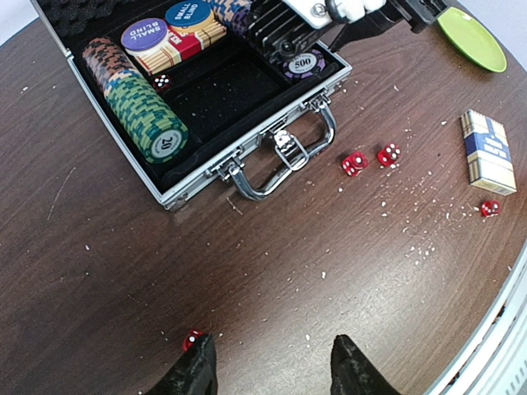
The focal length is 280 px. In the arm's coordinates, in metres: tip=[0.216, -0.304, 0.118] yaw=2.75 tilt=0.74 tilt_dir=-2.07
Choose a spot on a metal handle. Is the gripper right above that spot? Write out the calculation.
Metal handle: at (293, 164)
Where the gripper would land: (258, 320)
Offset right in the picture: about 0.025 m
Offset up in the picture: about 0.118 m
Picture right, in the arm's axes = (cos(yaw), sin(yaw)) = (cos(2.75), sin(2.75)) = (-0.924, 0.382)
Picture up, in the arm's axes = (-sin(yaw), cos(yaw)) = (-0.382, -0.924)
Move = offset right * picture right + offset up * picture up = 0.025 * (-0.924, 0.382) + 0.118 * (-0.382, -0.924) = (-0.068, -0.099) m
New position = tip + move = (0.216, -0.304) + (-0.068, -0.099) = (0.148, -0.403) m
Distance to move = sqrt((-0.068)^2 + (-0.099)^2) = 0.120 m
Lined up (within 0.02 m)? 0.120 >= 0.02, so no
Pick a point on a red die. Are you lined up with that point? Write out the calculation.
Red die: at (390, 154)
Where the gripper would land: (258, 320)
Offset right in the picture: about 0.113 m
Offset up in the picture: about 0.135 m
Picture right, in the arm's axes = (cos(yaw), sin(yaw)) = (cos(2.75), sin(2.75)) = (-0.924, 0.382)
Picture up, in the arm's axes = (-sin(yaw), cos(yaw)) = (-0.382, -0.924)
Move = offset right * picture right + offset up * picture up = 0.113 * (-0.924, 0.382) + 0.135 * (-0.382, -0.924) = (-0.156, -0.082) m
New position = tip + move = (0.216, -0.304) + (-0.156, -0.082) = (0.060, -0.386) m
Distance to move = sqrt((-0.156)^2 + (-0.082)^2) = 0.176 m
Lined up (within 0.02 m)? 0.176 >= 0.02, so no
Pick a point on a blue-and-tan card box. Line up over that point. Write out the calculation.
Blue-and-tan card box: at (491, 170)
Where the gripper would land: (258, 320)
Offset right in the picture: about 0.244 m
Offset up in the picture: about 0.131 m
Picture right, in the arm's axes = (cos(yaw), sin(yaw)) = (cos(2.75), sin(2.75)) = (-0.924, 0.382)
Picture up, in the arm's axes = (-sin(yaw), cos(yaw)) = (-0.382, -0.924)
Move = offset right * picture right + offset up * picture up = 0.244 * (-0.924, 0.382) + 0.131 * (-0.382, -0.924) = (-0.275, -0.028) m
New position = tip + move = (0.216, -0.304) + (-0.275, -0.028) = (-0.059, -0.332) m
Distance to move = sqrt((-0.275)^2 + (-0.028)^2) = 0.276 m
Lined up already (within 0.02 m)? 0.276 >= 0.02, so no
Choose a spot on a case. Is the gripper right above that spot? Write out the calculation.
Case: at (235, 99)
Where the gripper would land: (258, 320)
Offset right in the picture: about -0.026 m
Offset up in the picture: about 0.186 m
Picture right, in the arm's axes = (cos(yaw), sin(yaw)) = (cos(2.75), sin(2.75)) = (-0.924, 0.382)
Picture up, in the arm's axes = (-sin(yaw), cos(yaw)) = (-0.382, -0.924)
Move = offset right * picture right + offset up * picture up = -0.026 * (-0.924, 0.382) + 0.186 * (-0.382, -0.924) = (-0.047, -0.182) m
New position = tip + move = (0.216, -0.304) + (-0.047, -0.182) = (0.169, -0.486) m
Distance to move = sqrt((-0.047)^2 + (-0.182)^2) = 0.188 m
Lined up (within 0.02 m)? 0.188 >= 0.02, so no
